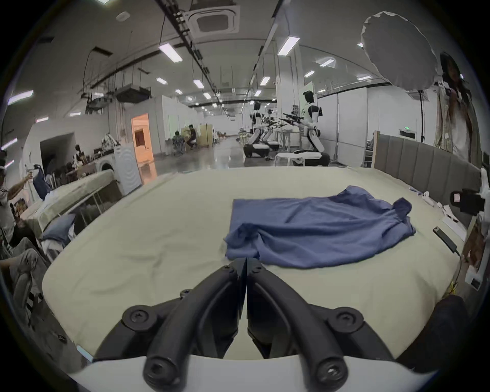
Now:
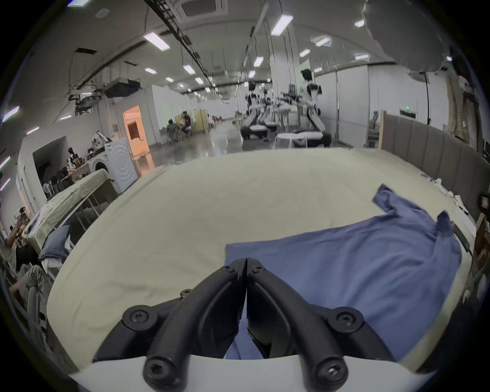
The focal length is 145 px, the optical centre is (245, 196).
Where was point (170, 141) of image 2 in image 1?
[175, 152]
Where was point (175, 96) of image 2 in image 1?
[183, 109]
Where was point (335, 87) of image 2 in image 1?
[336, 109]
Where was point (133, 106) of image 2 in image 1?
[141, 113]
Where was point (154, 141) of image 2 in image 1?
[159, 150]
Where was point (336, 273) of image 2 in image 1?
[305, 256]
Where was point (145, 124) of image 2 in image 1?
[152, 133]
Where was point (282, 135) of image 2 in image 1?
[282, 154]
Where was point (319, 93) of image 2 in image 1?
[320, 114]
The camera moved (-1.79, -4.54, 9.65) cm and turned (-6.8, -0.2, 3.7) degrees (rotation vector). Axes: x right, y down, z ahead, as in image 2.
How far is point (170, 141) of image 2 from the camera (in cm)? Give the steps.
Same point in image 1: (175, 152)
Lens distortion: too large to triangulate
Depth by eye ≈ 581.7 cm
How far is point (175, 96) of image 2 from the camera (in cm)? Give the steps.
Same point in image 1: (183, 109)
Lens distortion: too large to triangulate
Depth by eye ≈ 594.8 cm
